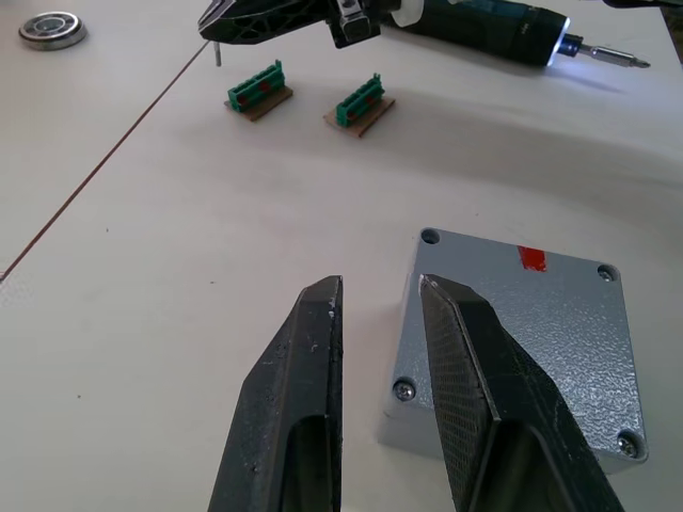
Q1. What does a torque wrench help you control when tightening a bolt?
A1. How tightly it is turned

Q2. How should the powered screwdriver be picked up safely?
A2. Hold it by its thick dark body, and keep clear of the pointed bit at the end.

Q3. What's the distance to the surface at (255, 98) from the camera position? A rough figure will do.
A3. About 293 millimetres.

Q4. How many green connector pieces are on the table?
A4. There are two green connector pieces on the table.

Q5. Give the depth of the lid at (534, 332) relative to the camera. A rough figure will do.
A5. About 145 millimetres.

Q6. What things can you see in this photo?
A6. I can see a grey box with screws, green terminal blocks, an electric screwdriver, a round metal bearing, a thin reddish-brown line and black gripper jaws on a white surface.

